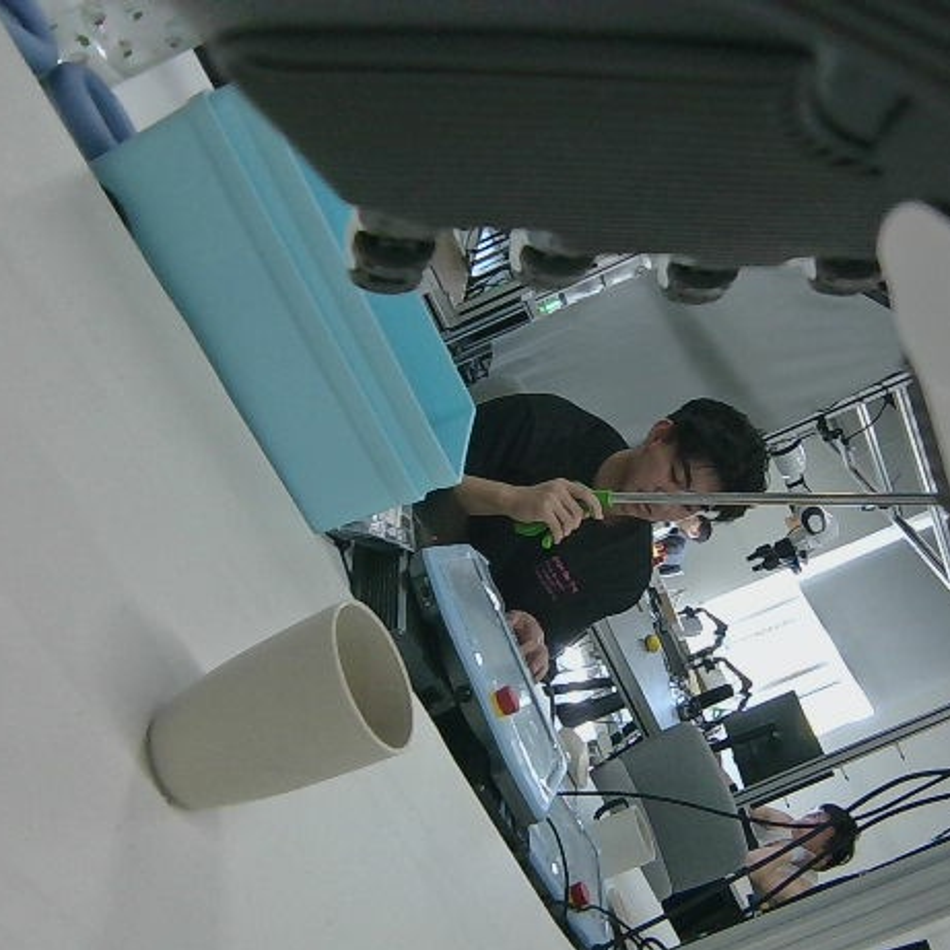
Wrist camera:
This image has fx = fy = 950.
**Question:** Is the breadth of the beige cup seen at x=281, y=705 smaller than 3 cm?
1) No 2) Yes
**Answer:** 1)

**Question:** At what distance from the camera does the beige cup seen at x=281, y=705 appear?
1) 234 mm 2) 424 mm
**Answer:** 2)

